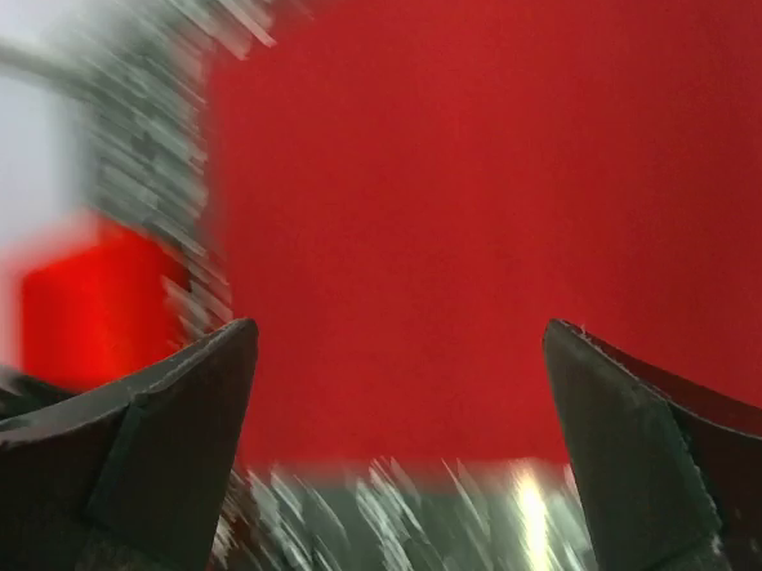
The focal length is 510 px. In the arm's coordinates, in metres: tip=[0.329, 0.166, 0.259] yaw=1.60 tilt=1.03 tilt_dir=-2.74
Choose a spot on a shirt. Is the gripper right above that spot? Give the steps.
Shirt: at (503, 197)
Where the gripper would land: (584, 308)
Offset right in the picture ~ -0.056 m
Offset up in the picture ~ 0.084 m
Picture right, in the arm's axes = (cos(yaw), sin(yaw)) = (cos(1.60), sin(1.60)) = (-0.029, 1.000)
Picture up, in the arm's axes = (-sin(yaw), cos(yaw)) = (-1.000, -0.029)
Move = offset right * picture right + offset up * picture up = -0.056 * (-0.029, 1.000) + 0.084 * (-1.000, -0.029) = (-0.082, -0.058) m
New position = tip + move = (0.329, 0.166) + (-0.082, -0.058) = (0.247, 0.108) m
Distance to move = sqrt((-0.082)**2 + (-0.058)**2) = 0.100 m
Lined up (within 0.02 m)? 0.100 >= 0.02, so no
